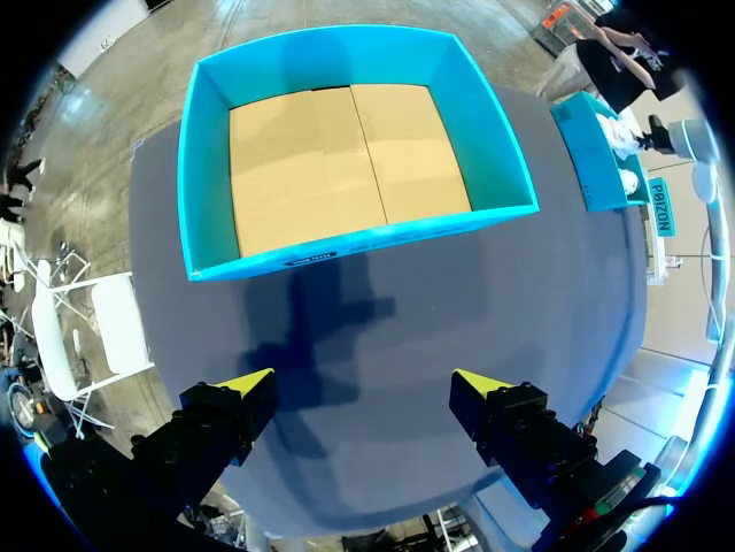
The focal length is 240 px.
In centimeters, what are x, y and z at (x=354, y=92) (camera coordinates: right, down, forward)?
(-1.9, -31.6, 31.7)

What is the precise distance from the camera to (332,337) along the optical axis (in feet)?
1.096

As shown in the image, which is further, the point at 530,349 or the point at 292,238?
the point at 530,349

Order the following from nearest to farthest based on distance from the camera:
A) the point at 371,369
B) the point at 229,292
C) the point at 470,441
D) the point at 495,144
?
the point at 495,144 → the point at 229,292 → the point at 371,369 → the point at 470,441

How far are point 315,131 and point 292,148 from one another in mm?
45

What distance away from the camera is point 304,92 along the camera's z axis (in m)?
0.305

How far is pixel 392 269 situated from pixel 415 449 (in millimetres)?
328

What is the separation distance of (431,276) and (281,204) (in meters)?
0.239

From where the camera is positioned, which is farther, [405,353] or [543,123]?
[543,123]

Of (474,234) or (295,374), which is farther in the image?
(474,234)

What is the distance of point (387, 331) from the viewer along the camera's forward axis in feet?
1.131

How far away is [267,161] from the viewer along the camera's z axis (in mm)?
306

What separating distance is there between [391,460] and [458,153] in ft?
1.790

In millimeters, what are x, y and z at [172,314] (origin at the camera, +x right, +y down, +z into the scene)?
(-307, 53, 296)

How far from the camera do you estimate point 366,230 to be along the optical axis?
194 millimetres

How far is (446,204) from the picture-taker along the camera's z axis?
1.139ft

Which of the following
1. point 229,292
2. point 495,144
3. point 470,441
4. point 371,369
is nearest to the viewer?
point 495,144

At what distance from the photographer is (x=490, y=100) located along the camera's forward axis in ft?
0.703

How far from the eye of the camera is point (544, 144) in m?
0.384

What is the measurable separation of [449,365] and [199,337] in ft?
1.313

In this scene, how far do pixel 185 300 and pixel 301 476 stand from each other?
372 mm

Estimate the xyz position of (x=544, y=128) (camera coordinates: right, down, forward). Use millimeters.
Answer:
(446, -380, 386)

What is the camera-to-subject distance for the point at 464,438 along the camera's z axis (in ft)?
1.231
